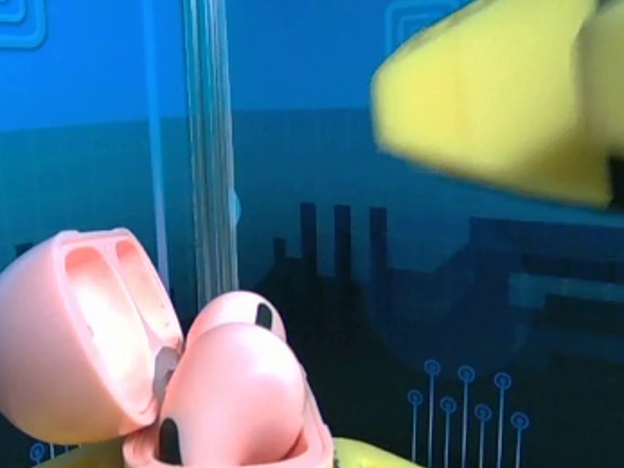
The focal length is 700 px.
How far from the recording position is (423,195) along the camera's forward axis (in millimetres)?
742

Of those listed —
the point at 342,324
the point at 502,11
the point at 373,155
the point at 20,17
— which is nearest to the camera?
the point at 502,11

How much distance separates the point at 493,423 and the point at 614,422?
0.371 feet

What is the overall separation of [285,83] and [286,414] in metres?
0.75

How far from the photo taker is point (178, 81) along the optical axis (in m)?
0.81

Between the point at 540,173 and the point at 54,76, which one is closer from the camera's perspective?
the point at 540,173

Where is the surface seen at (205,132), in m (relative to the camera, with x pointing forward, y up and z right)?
(0.826, 0.121, -0.127)

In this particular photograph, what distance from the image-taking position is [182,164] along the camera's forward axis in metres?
0.82

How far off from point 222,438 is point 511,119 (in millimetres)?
107

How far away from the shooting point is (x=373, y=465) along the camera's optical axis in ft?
0.27

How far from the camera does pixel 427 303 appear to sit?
2.500 ft

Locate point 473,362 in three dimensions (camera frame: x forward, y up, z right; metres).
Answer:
(0.749, -0.132, 0.164)

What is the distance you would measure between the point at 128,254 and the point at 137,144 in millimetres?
699

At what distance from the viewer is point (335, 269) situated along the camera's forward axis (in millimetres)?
808

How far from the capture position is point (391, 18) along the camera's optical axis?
2.369 feet

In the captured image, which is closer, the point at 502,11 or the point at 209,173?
the point at 502,11

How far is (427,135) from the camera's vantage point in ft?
0.47

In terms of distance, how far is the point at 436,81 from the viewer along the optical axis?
0.470 ft

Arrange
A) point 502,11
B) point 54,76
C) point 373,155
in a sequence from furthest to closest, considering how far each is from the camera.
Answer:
point 373,155 → point 54,76 → point 502,11

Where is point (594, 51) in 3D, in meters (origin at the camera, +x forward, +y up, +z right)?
(0.085, 0.021, 0.032)

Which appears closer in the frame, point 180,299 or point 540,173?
point 540,173

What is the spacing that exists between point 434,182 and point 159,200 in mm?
306
